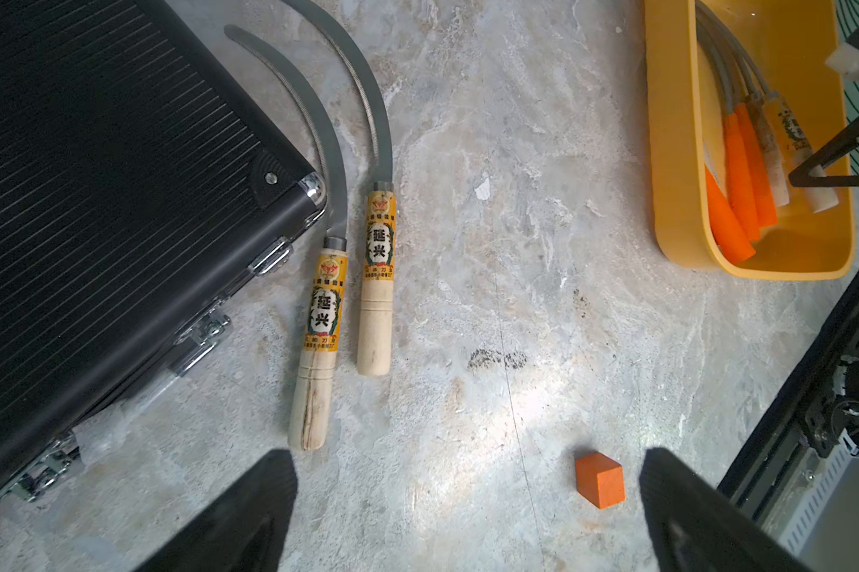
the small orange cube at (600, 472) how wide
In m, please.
0.041 m

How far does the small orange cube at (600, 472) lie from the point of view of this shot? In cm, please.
31.7 cm

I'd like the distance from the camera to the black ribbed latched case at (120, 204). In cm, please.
18.3 cm

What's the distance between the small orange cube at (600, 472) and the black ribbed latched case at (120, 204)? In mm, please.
380 mm

